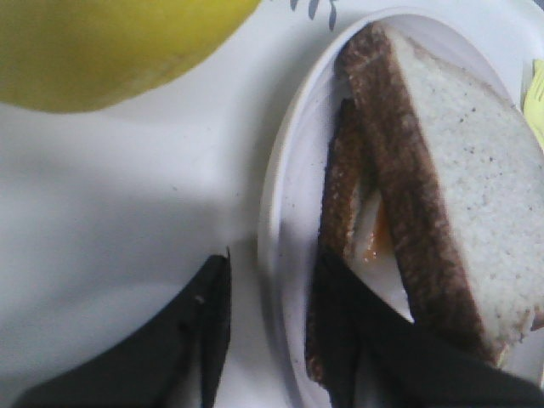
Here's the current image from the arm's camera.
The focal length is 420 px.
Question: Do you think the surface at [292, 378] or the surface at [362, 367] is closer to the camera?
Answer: Pretty sure it's the surface at [362, 367].

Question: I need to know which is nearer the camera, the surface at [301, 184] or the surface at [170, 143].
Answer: It's the surface at [170, 143].

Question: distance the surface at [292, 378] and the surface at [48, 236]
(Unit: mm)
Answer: I'd say 76 mm.

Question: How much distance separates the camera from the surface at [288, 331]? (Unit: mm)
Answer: Its depth is about 148 mm.

